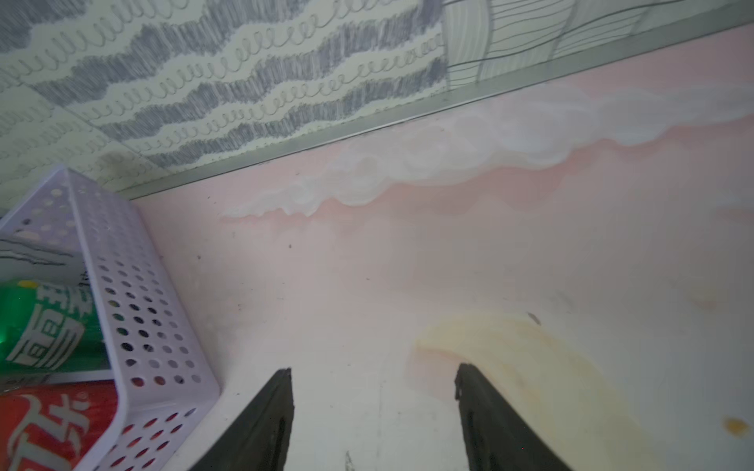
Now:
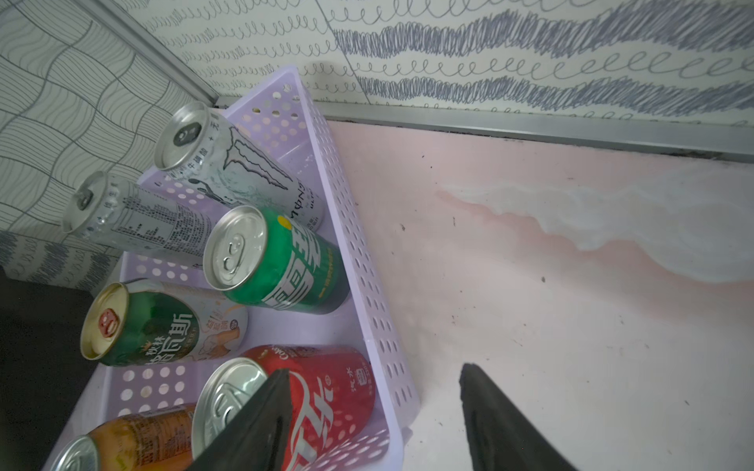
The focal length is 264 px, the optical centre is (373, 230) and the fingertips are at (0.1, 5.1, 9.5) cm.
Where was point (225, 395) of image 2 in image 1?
out of view
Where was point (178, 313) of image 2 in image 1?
out of view
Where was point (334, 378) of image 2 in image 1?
[94, 393]
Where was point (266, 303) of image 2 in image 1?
[19, 363]
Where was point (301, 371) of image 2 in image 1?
[33, 392]
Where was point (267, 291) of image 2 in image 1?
[9, 348]
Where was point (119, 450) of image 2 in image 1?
out of view
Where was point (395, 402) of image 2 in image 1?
[132, 385]
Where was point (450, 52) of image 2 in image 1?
[192, 117]
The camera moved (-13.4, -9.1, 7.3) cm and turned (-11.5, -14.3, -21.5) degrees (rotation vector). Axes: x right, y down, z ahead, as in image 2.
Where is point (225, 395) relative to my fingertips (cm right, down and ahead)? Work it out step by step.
In image 1: out of view, so can't triangulate
Estimated depth: about 14.6 cm
Right of the camera: about -8.2 cm
Down from the camera: about 8.5 cm
From the fingertips = (right, down, depth) - fingertips = (-8.2, 8.5, 14.6) - (0.1, 5.1, 9.5) = (-8.3, 3.4, 5.1) cm
Would closing now pinch that exact spot? no
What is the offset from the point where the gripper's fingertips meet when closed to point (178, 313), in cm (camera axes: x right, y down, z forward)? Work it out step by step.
In image 1: out of view, so can't triangulate
Estimated depth: about 22.5 cm
Right of the camera: about -16.7 cm
Down from the camera: about 6.6 cm
From the fingertips = (right, down, depth) - fingertips = (-16.7, 6.6, 22.5) - (0.1, 5.1, 9.5) = (-16.8, 1.5, 13.0) cm
Would closing now pinch that exact spot? no
